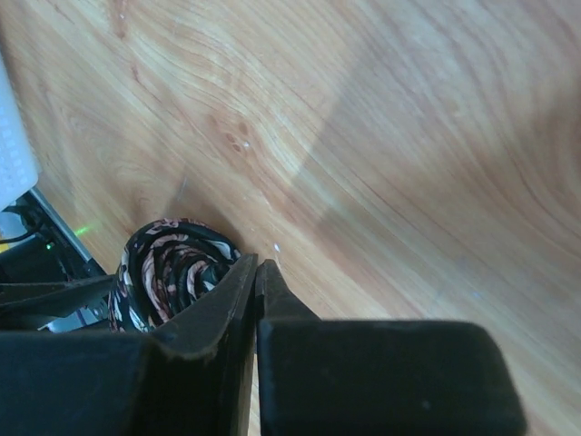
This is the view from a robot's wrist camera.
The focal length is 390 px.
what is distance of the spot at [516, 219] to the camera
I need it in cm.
11.2 centimeters
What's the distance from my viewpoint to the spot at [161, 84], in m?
0.189 meters
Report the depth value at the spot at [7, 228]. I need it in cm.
46.5 centimeters
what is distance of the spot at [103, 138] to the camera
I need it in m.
0.257 meters
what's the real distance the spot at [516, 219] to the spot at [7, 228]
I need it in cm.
54.6 centimeters
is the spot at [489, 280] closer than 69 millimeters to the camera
Nope
